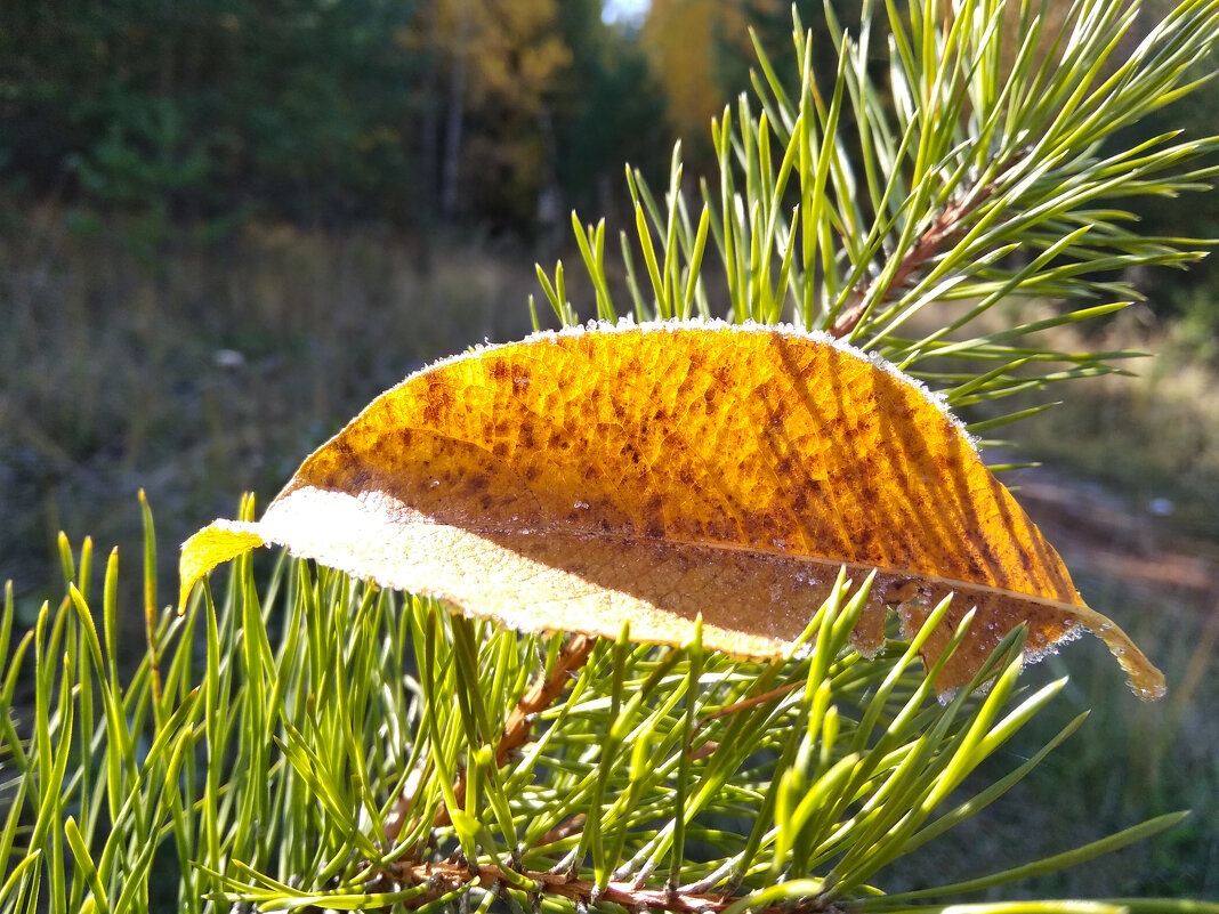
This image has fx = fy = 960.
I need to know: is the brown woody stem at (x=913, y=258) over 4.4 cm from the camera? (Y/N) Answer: Y
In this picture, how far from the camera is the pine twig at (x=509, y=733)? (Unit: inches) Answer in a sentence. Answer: Measured from the camera, the pine twig at (x=509, y=733) is 4.1 in away.
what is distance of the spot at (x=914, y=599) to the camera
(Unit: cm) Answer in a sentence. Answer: The distance between the lens and the spot at (x=914, y=599) is 7.6 cm.
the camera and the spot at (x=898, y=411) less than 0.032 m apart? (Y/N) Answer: N
